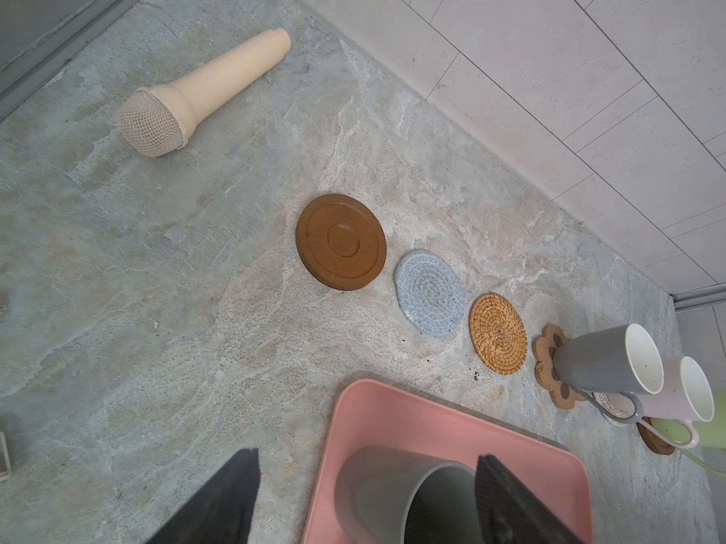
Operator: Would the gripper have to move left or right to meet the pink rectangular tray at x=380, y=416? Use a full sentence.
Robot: To reach the pink rectangular tray at x=380, y=416, the hand has to go right.
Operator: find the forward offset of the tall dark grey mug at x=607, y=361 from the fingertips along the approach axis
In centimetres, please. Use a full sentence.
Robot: Projected onto the approach axis, the distance from the fingertips to the tall dark grey mug at x=607, y=361 comes to 24.1 cm.
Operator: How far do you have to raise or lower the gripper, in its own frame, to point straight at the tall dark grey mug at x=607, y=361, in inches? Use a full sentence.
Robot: For the arm to point straight at the tall dark grey mug at x=607, y=361, its up/down shift in the tool frame is 6.6 in down.
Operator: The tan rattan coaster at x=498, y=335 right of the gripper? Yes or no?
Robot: yes
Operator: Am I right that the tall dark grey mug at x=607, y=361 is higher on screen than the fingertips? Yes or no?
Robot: Yes.
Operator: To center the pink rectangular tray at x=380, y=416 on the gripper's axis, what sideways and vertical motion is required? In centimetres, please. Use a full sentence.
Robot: The in-plane displacement from the gripper axis to the pink rectangular tray at x=380, y=416 amounts to 1.1 cm right and 16.5 cm down.
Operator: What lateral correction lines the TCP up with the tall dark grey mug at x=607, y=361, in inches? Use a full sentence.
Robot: The TCP must translate sideways to align with the tall dark grey mug at x=607, y=361, by 11.9 in right.
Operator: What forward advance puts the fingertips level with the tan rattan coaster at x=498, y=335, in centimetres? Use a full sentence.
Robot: In the pointing direction, the distance still to close between the jaws and the tan rattan coaster at x=498, y=335 is 28.6 cm.
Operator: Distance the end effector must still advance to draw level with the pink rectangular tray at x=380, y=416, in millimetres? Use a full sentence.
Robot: The forward offset of the pink rectangular tray at x=380, y=416 from the gripper's fingertips along the approach axis is 160 mm.
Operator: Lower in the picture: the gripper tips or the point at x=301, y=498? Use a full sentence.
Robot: The point at x=301, y=498 is lower in the picture.
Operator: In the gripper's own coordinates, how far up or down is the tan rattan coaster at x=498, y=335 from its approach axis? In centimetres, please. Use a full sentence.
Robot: For the arm to point straight at the tan rattan coaster at x=498, y=335, its up/down shift in the gripper frame is 16.2 cm down.
